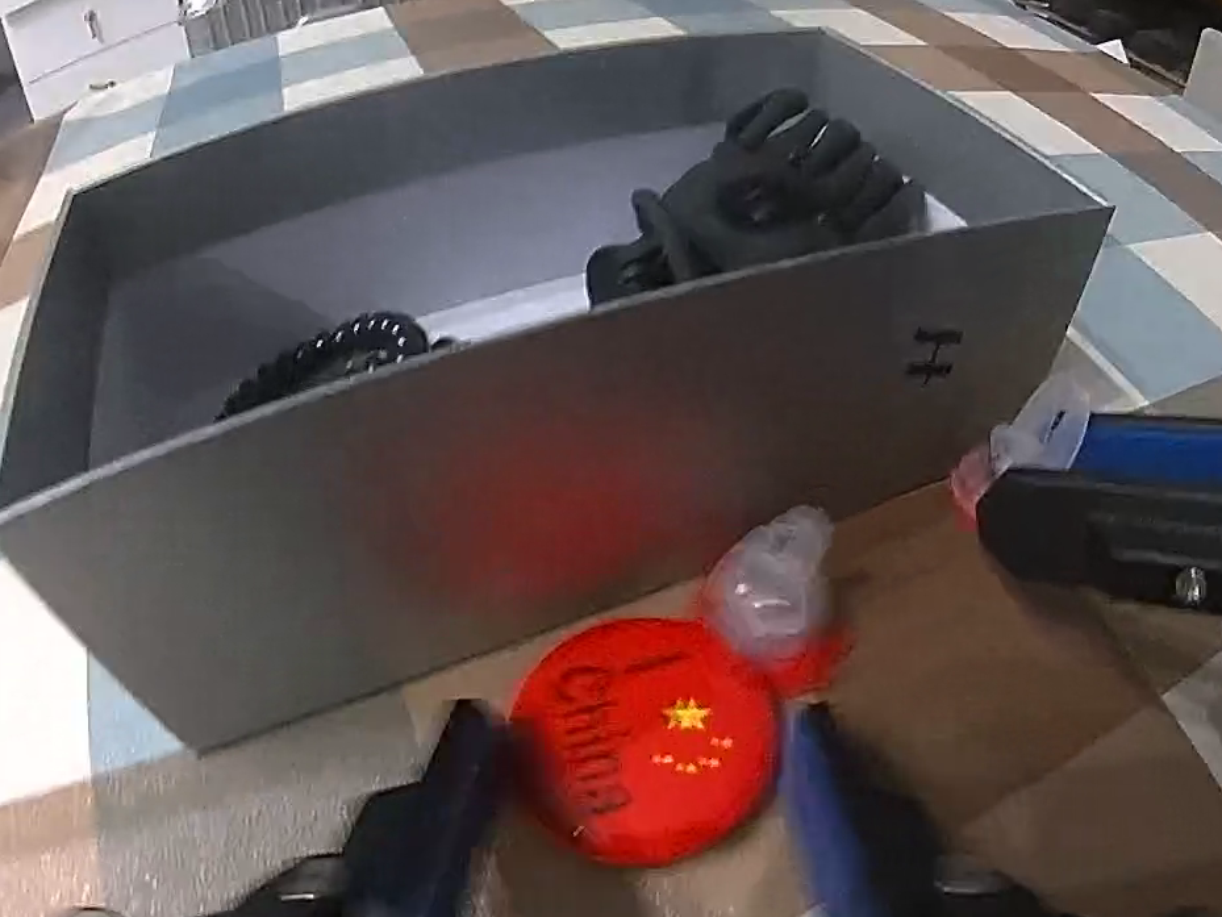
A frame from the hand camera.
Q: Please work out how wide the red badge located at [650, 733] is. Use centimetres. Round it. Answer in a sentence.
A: Measured across, the red badge located at [650, 733] comes to 4 cm.
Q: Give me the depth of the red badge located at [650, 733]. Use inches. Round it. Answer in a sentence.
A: The range from the camera to the red badge located at [650, 733] is 5 in.
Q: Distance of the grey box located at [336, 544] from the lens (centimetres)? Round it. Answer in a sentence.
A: The distance between the lens and the grey box located at [336, 544] is 10 cm.
